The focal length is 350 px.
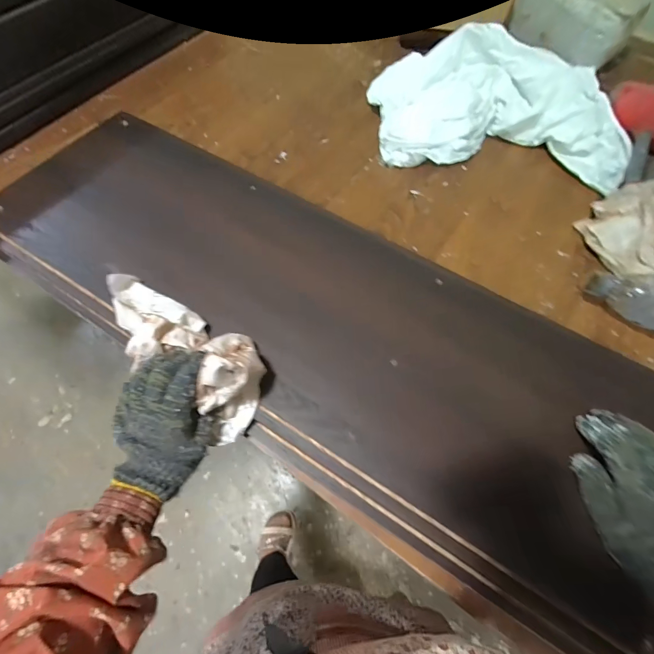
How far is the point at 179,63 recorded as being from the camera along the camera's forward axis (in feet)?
2.305

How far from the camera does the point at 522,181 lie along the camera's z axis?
1.811ft

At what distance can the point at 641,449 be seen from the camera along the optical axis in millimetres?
314

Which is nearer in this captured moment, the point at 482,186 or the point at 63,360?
the point at 482,186

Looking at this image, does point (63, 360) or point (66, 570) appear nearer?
point (66, 570)

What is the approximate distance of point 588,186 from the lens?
0.527m

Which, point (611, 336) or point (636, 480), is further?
point (611, 336)

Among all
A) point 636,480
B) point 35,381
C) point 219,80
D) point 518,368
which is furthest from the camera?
point 35,381

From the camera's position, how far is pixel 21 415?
1.243 meters

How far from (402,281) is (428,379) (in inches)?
5.13

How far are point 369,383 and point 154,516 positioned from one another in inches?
9.78

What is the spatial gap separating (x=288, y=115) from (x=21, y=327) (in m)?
1.364

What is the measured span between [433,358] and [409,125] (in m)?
0.377

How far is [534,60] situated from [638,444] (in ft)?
1.939

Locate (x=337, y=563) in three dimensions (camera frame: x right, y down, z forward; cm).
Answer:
(3.3, 72.7, 106.7)

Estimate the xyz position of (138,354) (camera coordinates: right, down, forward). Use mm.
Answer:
(-197, 29, 363)

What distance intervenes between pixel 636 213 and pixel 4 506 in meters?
1.803

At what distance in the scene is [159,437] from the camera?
0.312m

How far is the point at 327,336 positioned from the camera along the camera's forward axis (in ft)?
1.373

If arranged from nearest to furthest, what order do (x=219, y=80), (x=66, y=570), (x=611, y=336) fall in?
(x=66, y=570) < (x=611, y=336) < (x=219, y=80)

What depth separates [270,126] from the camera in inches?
23.95

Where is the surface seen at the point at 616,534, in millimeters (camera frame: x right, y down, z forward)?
(249, 179, 299)

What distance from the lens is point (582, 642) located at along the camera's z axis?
0.300m
